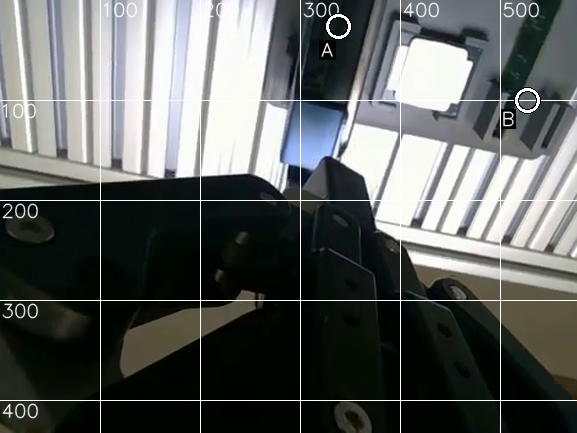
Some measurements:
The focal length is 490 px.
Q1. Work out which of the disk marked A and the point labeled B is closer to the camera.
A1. the disk marked A

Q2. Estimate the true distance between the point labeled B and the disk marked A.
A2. around 21.2 centimeters

